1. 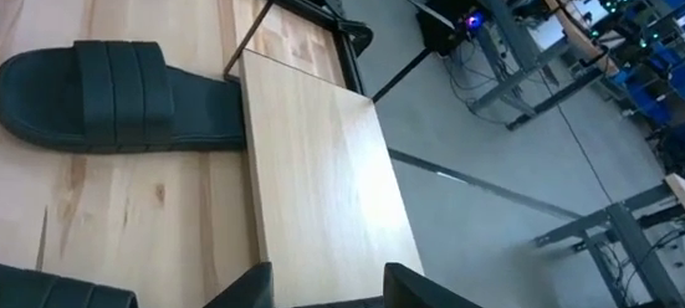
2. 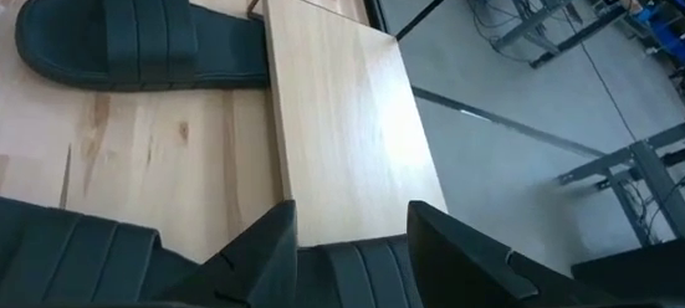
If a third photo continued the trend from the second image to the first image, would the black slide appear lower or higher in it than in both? Lower.
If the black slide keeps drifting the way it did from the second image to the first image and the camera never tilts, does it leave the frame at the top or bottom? Bottom.
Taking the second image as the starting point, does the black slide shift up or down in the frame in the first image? Down.
